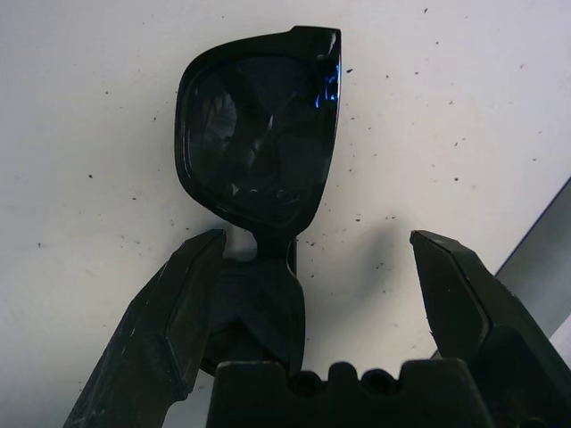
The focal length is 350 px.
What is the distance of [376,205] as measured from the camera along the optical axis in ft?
0.461

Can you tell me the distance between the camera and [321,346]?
162 mm

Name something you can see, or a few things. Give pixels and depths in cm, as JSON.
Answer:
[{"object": "black sunglasses", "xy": [259, 133], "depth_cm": 10.9}]

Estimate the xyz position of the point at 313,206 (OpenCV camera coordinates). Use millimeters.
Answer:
(10, -2, 118)

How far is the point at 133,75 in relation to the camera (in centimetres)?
10.6

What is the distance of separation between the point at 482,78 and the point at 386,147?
0.044 meters

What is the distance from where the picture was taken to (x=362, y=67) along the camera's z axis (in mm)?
120

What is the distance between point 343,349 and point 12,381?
0.138 meters

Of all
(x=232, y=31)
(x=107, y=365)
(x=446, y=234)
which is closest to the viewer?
(x=107, y=365)

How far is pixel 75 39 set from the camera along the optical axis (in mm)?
99

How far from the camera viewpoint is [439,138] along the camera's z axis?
0.136m

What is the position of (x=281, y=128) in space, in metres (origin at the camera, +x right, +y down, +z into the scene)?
(-0.001, -0.026, 0.109)

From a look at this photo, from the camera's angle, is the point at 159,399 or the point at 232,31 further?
the point at 232,31

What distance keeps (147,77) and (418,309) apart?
0.492 ft

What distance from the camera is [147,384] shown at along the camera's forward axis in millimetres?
73

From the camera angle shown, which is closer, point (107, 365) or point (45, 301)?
point (107, 365)

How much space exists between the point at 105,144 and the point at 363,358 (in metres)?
0.146

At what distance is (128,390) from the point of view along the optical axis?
0.218 feet
